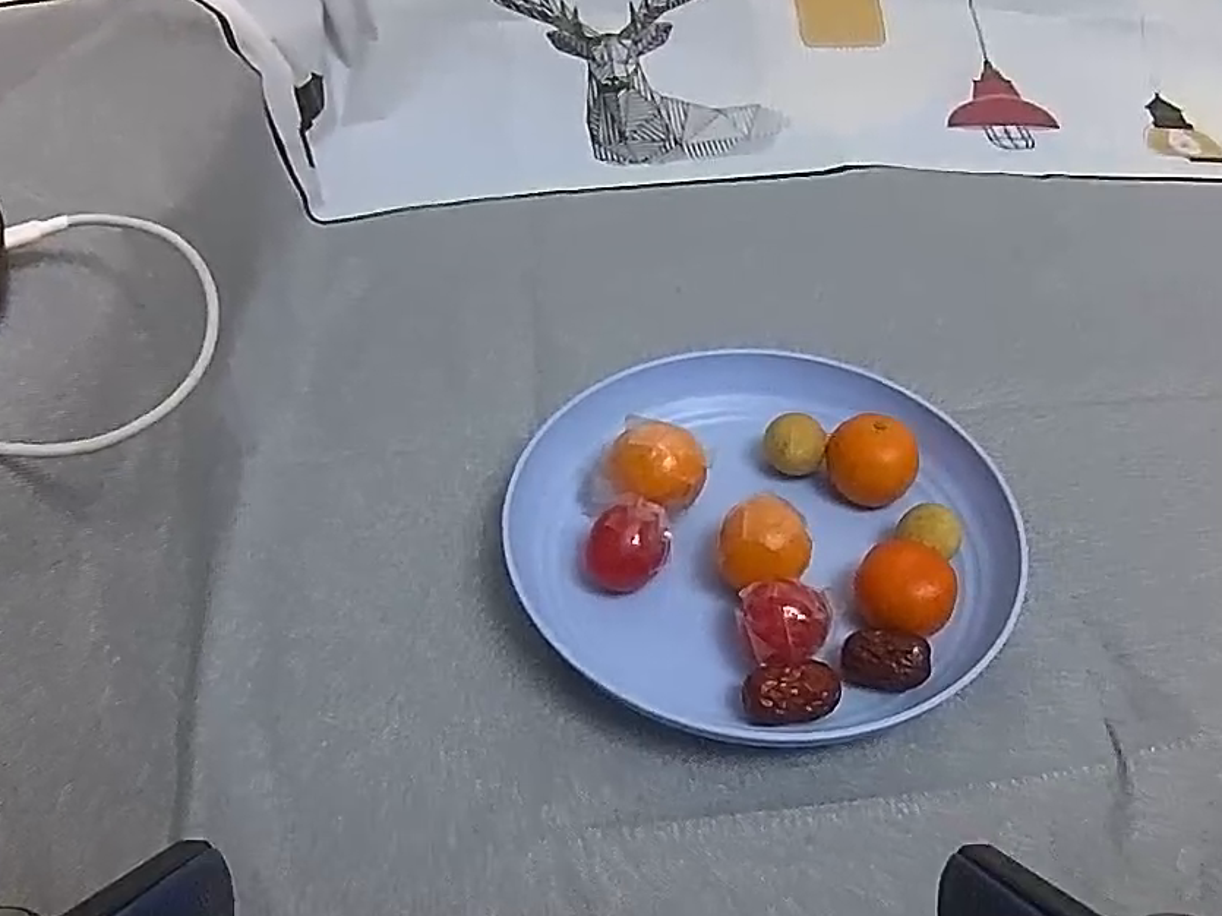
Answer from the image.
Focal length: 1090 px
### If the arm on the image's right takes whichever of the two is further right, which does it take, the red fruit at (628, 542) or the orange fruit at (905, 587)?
the orange fruit

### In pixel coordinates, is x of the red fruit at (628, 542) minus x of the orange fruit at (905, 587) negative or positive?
negative

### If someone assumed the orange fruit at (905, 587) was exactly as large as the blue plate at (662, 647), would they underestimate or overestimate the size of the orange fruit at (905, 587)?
overestimate

